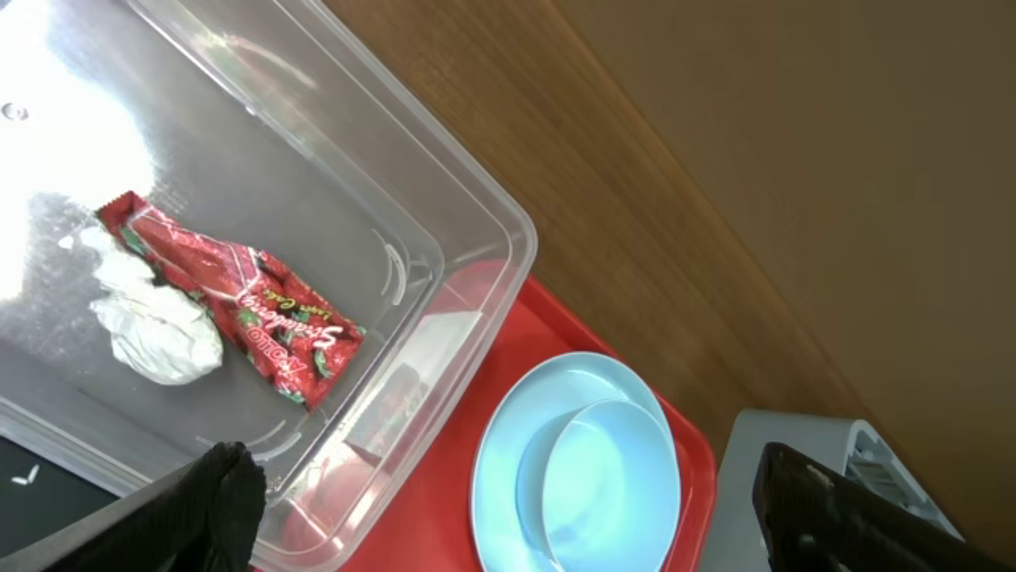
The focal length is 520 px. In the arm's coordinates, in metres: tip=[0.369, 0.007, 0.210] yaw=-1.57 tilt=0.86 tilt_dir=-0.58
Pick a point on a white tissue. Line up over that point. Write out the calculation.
White tissue: at (167, 342)
Spot straight below the gripper: (284, 428)
Gap right in the picture ≈ -0.058 m
Gap up in the picture ≈ 0.038 m
Picture right, in the arm's axes = (cos(yaw), sin(yaw)) = (cos(-1.57), sin(-1.57)) = (0.001, -1.000)
Picture up, in the arm's axes = (-sin(yaw), cos(yaw)) = (1.000, 0.001)
Move = gap right * picture right + gap up * picture up = -0.058 * (0.001, -1.000) + 0.038 * (1.000, 0.001) = (0.038, 0.058) m
Target = tip + move = (0.369, 0.007) + (0.038, 0.058) = (0.407, 0.065) m
Distance to move = sqrt(0.038^2 + 0.058^2) = 0.069 m
Already lined up (within 0.02 m)? 0.069 >= 0.02, so no
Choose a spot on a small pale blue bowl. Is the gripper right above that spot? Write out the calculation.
Small pale blue bowl: at (597, 486)
Spot straight below the gripper: (284, 428)
Gap right in the picture ≈ 0.223 m
Gap up in the picture ≈ -0.045 m
Picture right, in the arm's axes = (cos(yaw), sin(yaw)) = (cos(-1.57), sin(-1.57)) = (0.001, -1.000)
Picture up, in the arm's axes = (-sin(yaw), cos(yaw)) = (1.000, 0.001)
Move = gap right * picture right + gap up * picture up = 0.223 * (0.001, -1.000) + (-0.045) * (1.000, 0.001) = (-0.045, -0.223) m
Target = tip + move = (0.369, 0.007) + (-0.045, -0.223) = (0.324, -0.216) m
Distance to move = sqrt((-0.045)^2 + (-0.223)^2) = 0.227 m
Lined up (within 0.02 m)? 0.227 >= 0.02, so no
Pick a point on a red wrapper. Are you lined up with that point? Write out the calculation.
Red wrapper: at (288, 328)
Spot straight below the gripper: (284, 428)
Gap right in the picture ≈ -0.006 m
Gap up in the picture ≈ 0.052 m
Picture right, in the arm's axes = (cos(yaw), sin(yaw)) = (cos(-1.57), sin(-1.57)) = (0.001, -1.000)
Picture up, in the arm's axes = (-sin(yaw), cos(yaw)) = (1.000, 0.001)
Move = gap right * picture right + gap up * picture up = -0.006 * (0.001, -1.000) + 0.052 * (1.000, 0.001) = (0.052, 0.006) m
Target = tip + move = (0.369, 0.007) + (0.052, 0.006) = (0.421, 0.013) m
Distance to move = sqrt(0.052^2 + 0.006^2) = 0.052 m
Lined up (within 0.02 m)? 0.052 >= 0.02, so no
